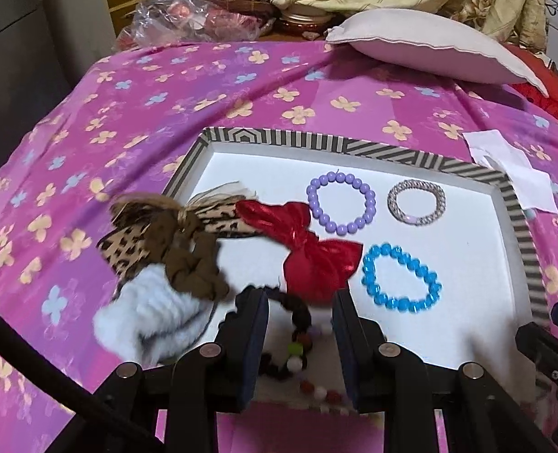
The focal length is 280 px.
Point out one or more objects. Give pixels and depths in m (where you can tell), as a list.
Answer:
- leopard bow [123,247]: 0.188 m
- white scrunchie [147,321]: 0.141 m
- blue bead bracelet [400,278]
- red bow [306,250]: 0.198 m
- silver woven bracelet [416,202]
- purple bead bracelet [341,209]

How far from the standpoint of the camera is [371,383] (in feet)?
0.224

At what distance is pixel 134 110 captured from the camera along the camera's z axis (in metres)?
0.395

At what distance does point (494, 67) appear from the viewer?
31.2cm

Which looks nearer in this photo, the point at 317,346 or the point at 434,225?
the point at 317,346

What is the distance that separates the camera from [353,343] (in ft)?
0.274

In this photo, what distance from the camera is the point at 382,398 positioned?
64mm

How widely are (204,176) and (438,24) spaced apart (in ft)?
1.485

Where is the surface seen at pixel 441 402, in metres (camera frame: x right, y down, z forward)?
(0.047, 0.053, 0.061)

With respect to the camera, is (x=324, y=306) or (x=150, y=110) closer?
(x=324, y=306)

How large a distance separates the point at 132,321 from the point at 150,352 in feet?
0.074

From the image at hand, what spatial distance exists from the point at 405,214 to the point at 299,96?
9.45 inches

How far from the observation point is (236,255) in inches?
9.03

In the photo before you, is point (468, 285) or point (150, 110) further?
point (150, 110)

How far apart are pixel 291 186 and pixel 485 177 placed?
0.209 m

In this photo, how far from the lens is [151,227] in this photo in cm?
18.7

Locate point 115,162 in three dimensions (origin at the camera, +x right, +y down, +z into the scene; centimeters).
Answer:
(-19.6, -7.5, 28.8)

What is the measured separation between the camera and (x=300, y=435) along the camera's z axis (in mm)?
149
